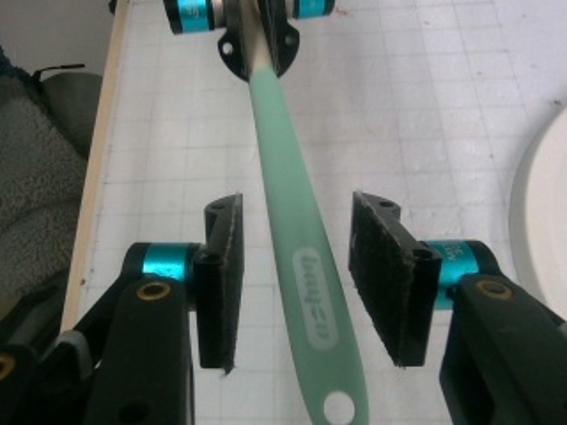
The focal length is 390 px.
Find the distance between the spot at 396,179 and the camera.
approximately 0.208 m
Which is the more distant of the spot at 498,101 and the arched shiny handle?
arched shiny handle not found
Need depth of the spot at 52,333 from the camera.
approximately 0.286 m
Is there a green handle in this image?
yes
